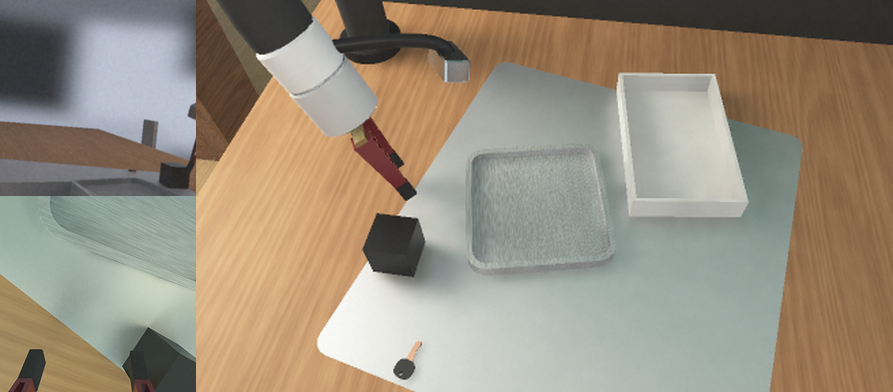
the depth at the cube at (171, 365)?
=> 13.9 cm.
Camera-to-point at (169, 278) range?
=> 15.6 cm.
What distance is there between the point at (85, 252) and the cube at (171, 365)?
=> 10.7 cm.
Roughly how far is the point at (169, 278) from the point at (119, 295) in the actual scene?
=> 4.4 cm.
Could you estimate how far the point at (157, 237) is from the camera?
=> 15.6 cm.
Distance, the point at (157, 237) to the point at (2, 272)?
=> 12.3 cm.
